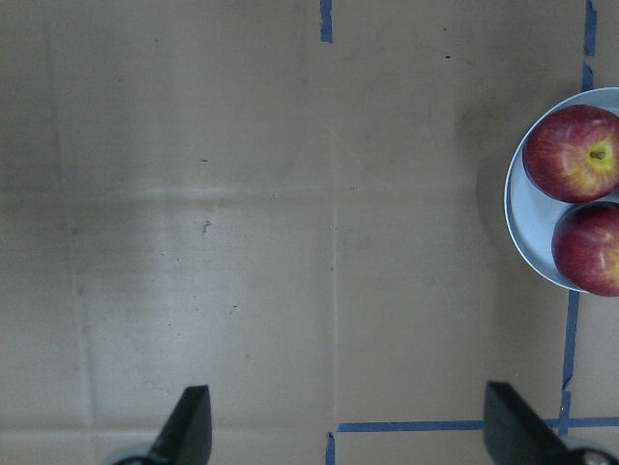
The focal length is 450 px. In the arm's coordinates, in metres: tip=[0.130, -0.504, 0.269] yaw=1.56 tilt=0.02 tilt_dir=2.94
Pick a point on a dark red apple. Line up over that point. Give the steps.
Dark red apple: pixel (571, 152)
Spot straight below the gripper: (325, 271)
Offset right in the image ~ 0.187 m
Offset up in the image ~ 0.100 m
Image right, in the arm's axes = (cos(yaw), sin(yaw)) = (cos(1.56), sin(1.56)) = (0.011, 1.000)
Image up, in the arm's axes = (-sin(yaw), cos(yaw)) = (-1.000, 0.011)
Move = offset right * image right + offset up * image up = 0.187 * (0.011, 1.000) + 0.100 * (-1.000, 0.011) = (-0.098, 0.188) m
Goal = tip + move = (0.130, -0.504) + (-0.098, 0.188) = (0.032, -0.316) m
Length of the move = sqrt((-0.098)**2 + 0.188**2) = 0.212 m
Already lined up (within 0.02 m)? 0.212 >= 0.02, so no
